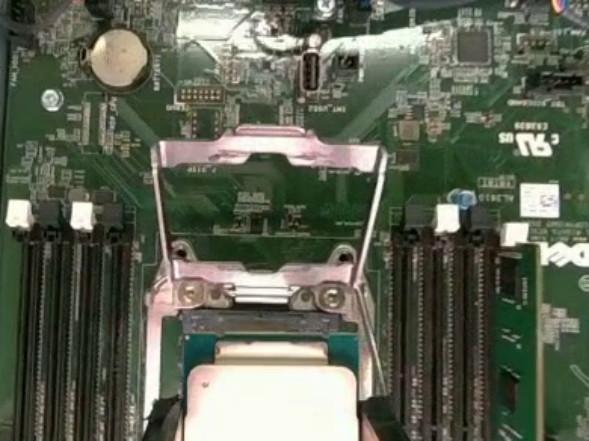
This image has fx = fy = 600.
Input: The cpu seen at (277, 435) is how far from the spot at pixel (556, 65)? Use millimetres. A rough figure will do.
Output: 156
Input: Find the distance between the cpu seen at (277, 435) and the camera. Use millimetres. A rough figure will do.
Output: 152
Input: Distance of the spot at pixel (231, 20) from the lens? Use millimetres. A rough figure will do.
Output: 205
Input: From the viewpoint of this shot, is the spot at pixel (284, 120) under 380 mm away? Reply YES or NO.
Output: YES
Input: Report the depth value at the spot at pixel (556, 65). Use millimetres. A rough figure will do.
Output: 214
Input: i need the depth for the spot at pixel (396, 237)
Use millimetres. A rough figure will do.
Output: 206
